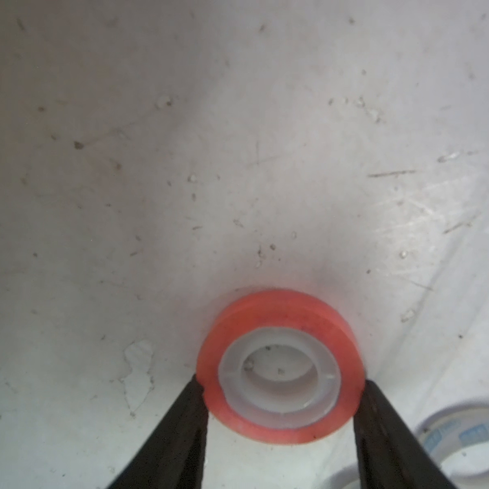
What is the full left/right, up/down, forward/back move of the jaws toward the orange-red tape roll at (271, 308), in mm? left by 4, up by 35 and forward by 2
